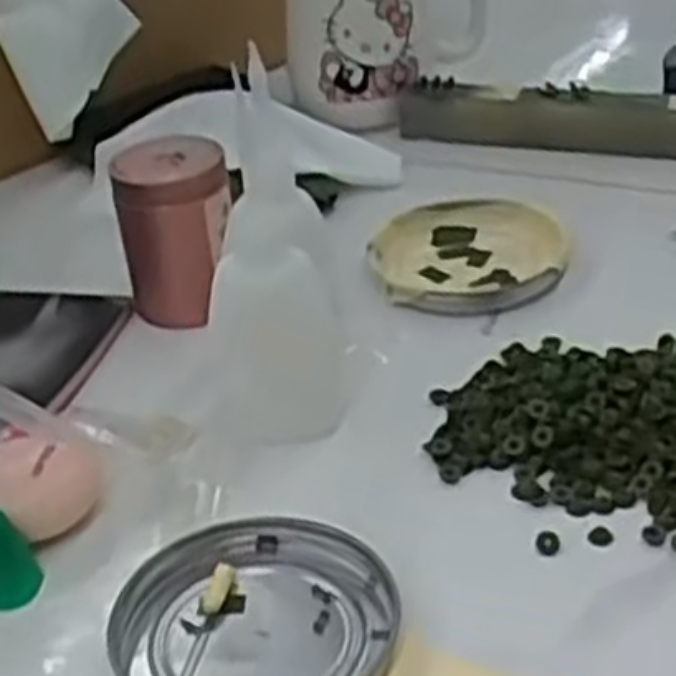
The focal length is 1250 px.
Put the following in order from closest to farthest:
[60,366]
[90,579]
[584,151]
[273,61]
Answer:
[90,579], [60,366], [584,151], [273,61]

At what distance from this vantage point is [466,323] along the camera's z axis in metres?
0.48

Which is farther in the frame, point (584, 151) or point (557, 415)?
point (584, 151)

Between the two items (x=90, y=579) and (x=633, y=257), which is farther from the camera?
(x=633, y=257)

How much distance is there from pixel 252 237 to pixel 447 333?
0.360 feet

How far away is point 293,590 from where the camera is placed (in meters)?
0.36

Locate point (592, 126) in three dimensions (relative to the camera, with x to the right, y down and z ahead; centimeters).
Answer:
(12.0, -9.9, 59.4)

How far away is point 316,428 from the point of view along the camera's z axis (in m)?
0.43

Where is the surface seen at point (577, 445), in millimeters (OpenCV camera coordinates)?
(76, 34, 398)

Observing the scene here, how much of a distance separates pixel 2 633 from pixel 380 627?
0.366 feet

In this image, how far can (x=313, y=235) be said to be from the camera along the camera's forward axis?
45.4 centimetres

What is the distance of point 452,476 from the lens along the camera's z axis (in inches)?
15.83

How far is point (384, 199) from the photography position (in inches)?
22.74

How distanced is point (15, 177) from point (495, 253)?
0.872 feet

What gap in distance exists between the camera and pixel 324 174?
57.5 cm

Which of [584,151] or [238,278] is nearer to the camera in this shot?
[238,278]

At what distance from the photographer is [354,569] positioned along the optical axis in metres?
0.37

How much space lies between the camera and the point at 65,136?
2.054 ft

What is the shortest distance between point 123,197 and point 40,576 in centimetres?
16.2

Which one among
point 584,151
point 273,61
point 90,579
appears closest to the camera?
point 90,579

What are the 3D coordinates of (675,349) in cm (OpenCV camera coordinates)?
(11.8, 0.4, 44.2)

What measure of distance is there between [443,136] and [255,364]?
9.80 inches

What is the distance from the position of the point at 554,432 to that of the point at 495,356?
0.211 feet
